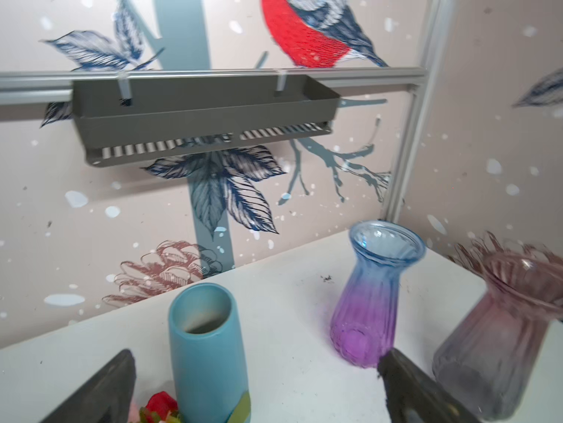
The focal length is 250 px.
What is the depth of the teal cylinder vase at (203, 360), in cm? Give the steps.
True span ≈ 7.8 cm
Edge pixels: (171, 365), (244, 354)
Span in the image = √((244 - 171)² + (365 - 354)²) = 74 px
Depth = focal length · true span / span in the image = 250 · 7.8 / 74 = 26.4 cm
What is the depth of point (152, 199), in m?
0.520
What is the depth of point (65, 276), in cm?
49.6
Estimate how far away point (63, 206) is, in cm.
45.2
